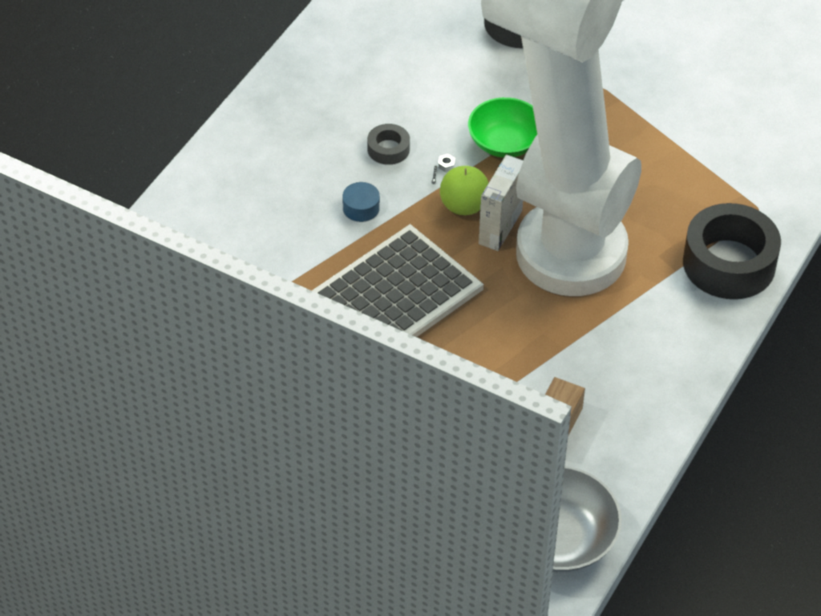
[INFO] sensor-to-cylinder at column 361, row 201 distance: 2.7m
[INFO] the point at column 402, row 314 z-depth: 2.6m
[INFO] the box at column 500, row 204 z distance from camera: 2.6m
[INFO] farther from viewpoint the point at column 686, row 270 vs the point at column 781, row 408: The point at column 781, row 408
